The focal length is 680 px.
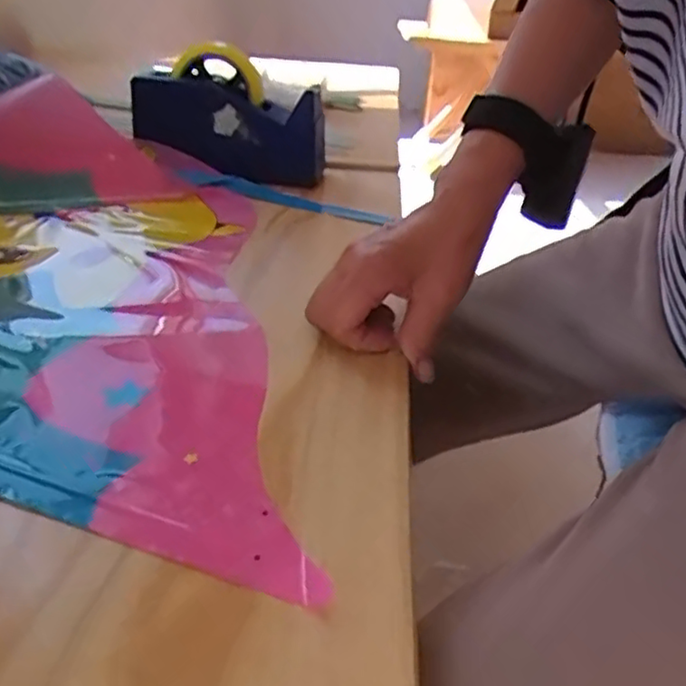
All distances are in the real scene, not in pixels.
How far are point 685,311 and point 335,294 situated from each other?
0.211 meters

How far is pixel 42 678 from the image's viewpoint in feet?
0.777

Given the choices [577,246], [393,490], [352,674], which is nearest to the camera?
[352,674]

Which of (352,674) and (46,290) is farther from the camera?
(46,290)

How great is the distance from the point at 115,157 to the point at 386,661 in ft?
1.827

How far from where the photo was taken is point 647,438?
49.0cm

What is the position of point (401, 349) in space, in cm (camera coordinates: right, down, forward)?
(3.7, 0.4, 43.2)

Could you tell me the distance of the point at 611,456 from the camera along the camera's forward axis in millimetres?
501

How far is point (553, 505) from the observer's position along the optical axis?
37.32 inches

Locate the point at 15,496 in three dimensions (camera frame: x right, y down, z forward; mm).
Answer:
(-147, 69, 303)

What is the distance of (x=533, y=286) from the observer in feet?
1.857

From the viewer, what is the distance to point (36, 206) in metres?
0.600

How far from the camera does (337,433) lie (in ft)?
1.181

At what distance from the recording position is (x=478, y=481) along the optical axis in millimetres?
925

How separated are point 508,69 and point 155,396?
1.002 ft

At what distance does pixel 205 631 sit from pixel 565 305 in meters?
0.384

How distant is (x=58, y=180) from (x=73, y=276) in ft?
0.506

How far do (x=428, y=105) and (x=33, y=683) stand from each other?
2.641 m

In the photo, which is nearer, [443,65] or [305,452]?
[305,452]

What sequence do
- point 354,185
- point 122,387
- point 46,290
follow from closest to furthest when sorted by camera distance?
point 122,387, point 46,290, point 354,185

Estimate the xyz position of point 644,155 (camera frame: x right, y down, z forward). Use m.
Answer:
(0.312, -0.194, 0.698)

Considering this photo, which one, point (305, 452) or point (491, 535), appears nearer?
point (305, 452)

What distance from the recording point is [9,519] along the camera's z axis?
0.958 feet
